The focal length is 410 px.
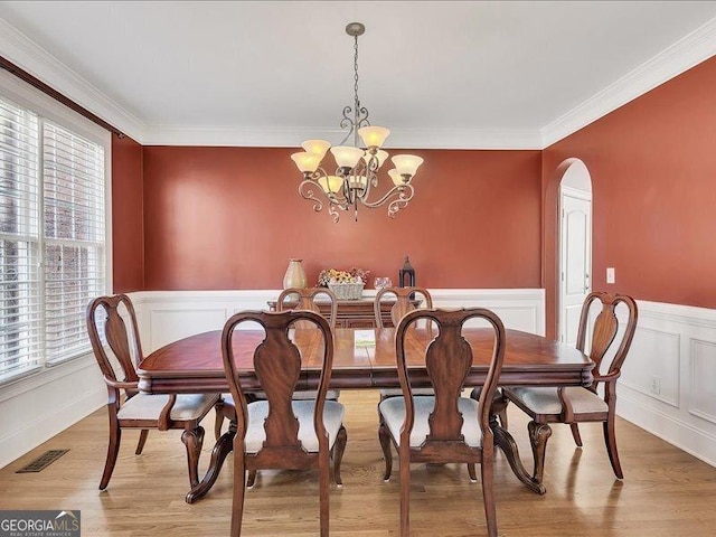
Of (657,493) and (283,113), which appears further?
(283,113)

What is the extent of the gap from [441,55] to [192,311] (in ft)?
10.7

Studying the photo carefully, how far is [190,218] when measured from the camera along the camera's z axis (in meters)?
4.22

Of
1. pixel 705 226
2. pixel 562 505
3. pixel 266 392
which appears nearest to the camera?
pixel 266 392

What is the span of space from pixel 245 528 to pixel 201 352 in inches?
33.3

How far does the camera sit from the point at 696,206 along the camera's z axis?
2.60 m

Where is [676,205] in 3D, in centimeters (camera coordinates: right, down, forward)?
(211, -42, 274)

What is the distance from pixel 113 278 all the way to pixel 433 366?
3176mm

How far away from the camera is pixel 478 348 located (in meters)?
2.23

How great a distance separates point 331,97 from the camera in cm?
339

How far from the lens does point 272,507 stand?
79.5 inches

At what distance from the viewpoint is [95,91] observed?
3.29m

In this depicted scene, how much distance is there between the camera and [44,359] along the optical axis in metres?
2.80

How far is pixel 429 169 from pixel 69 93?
10.3ft

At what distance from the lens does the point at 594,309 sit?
359 cm

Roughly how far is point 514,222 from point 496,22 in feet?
7.79

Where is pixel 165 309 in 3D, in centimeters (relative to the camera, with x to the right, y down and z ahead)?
(-196, 41, 419)

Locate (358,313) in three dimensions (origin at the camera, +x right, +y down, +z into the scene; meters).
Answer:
(0.01, 0.42, 3.85)

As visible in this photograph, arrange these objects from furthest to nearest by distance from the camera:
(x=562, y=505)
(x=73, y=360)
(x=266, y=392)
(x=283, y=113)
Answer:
1. (x=283, y=113)
2. (x=73, y=360)
3. (x=562, y=505)
4. (x=266, y=392)

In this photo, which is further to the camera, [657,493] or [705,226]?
[705,226]

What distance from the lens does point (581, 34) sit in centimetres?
247

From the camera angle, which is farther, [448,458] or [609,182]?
[609,182]

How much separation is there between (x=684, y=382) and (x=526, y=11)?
2479 millimetres
